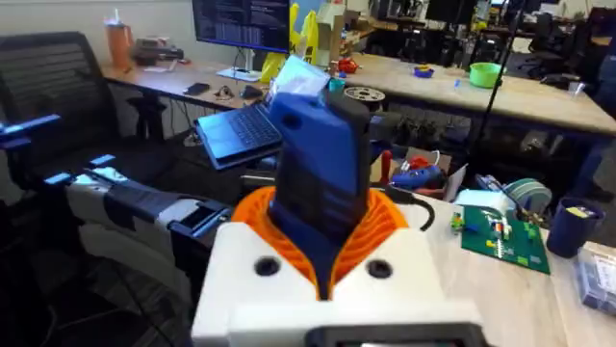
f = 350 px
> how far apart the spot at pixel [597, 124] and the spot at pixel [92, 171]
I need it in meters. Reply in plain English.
It comes to 2.25 metres.
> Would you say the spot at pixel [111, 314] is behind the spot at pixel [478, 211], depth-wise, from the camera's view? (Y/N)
Y
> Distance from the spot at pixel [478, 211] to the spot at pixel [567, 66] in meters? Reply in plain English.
Roughly 5.74 metres.
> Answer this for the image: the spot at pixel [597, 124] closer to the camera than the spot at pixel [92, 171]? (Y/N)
N
